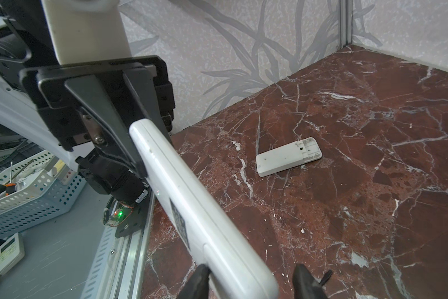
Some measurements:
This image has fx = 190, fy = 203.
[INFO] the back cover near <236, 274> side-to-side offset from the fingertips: 0.004 m left
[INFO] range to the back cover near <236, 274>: 0.077 m
